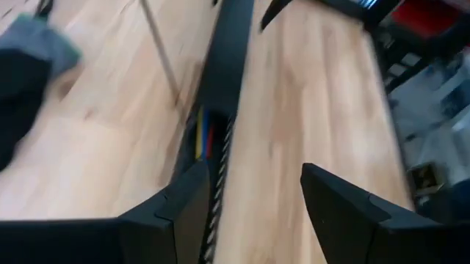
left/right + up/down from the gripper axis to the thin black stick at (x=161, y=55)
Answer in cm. left 12, then up 5
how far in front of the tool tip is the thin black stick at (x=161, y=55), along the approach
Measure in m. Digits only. 0.26
